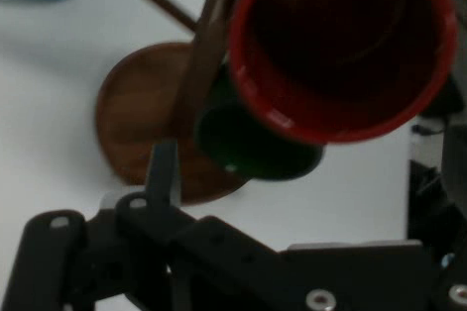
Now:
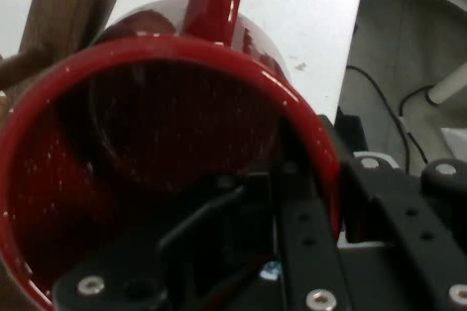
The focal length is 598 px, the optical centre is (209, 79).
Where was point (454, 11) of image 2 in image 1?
out of view
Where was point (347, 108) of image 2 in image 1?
hidden
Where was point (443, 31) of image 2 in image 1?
out of view
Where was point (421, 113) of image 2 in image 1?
out of view
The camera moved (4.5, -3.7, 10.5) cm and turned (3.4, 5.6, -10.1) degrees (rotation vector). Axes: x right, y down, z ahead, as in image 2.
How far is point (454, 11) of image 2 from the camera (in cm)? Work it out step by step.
In image 1: out of view, so can't triangulate
Depth by eye ≈ 166.8 cm
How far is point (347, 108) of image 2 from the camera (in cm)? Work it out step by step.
In image 1: hidden, so can't triangulate
Depth by eye ≈ 134.0 cm
